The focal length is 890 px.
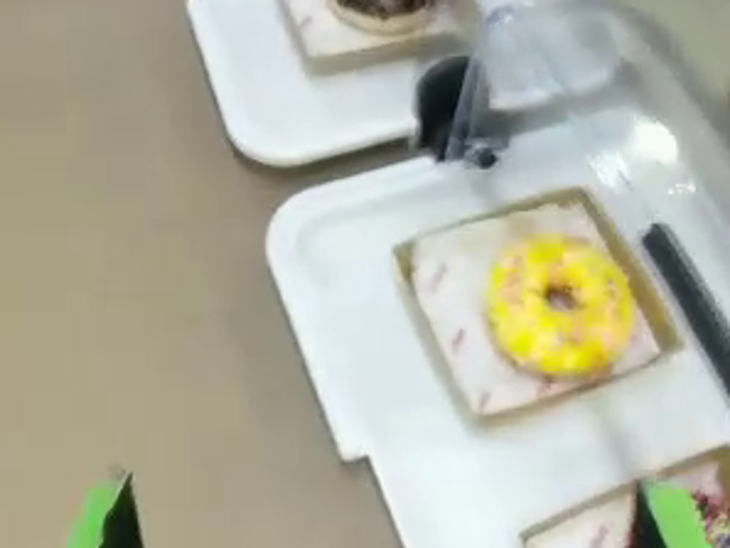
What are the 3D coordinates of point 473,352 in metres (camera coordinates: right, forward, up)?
(0.067, 0.547, -0.049)

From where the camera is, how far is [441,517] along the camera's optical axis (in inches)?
19.54

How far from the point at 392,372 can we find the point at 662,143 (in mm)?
220

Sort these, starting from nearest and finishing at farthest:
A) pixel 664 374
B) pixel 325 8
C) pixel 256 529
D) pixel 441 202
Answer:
pixel 256 529, pixel 664 374, pixel 441 202, pixel 325 8

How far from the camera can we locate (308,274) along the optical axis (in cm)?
56.5

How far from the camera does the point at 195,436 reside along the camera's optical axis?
0.524 metres

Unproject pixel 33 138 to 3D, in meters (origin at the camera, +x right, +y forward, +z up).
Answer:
(-0.249, 0.633, 0.101)

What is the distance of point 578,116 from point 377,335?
20.4 centimetres

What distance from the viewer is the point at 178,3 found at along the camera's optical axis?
0.704m

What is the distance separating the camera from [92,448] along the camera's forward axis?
51.8cm

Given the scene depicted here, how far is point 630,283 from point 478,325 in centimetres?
10.4

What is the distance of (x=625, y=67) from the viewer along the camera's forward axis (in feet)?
1.444

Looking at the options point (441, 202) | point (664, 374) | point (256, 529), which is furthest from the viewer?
point (441, 202)

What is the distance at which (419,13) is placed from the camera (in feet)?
2.190

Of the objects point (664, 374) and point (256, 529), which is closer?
point (256, 529)

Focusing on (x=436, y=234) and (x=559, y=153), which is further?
(x=559, y=153)

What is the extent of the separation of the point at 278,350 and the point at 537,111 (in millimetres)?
250

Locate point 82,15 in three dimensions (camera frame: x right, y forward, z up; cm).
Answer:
(-23.6, 69.8, 21.5)

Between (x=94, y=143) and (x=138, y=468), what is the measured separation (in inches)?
9.88

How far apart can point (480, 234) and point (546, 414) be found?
4.85 inches

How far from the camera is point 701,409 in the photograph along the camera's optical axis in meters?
0.533

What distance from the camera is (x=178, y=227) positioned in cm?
59.6

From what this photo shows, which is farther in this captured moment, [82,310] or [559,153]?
[559,153]
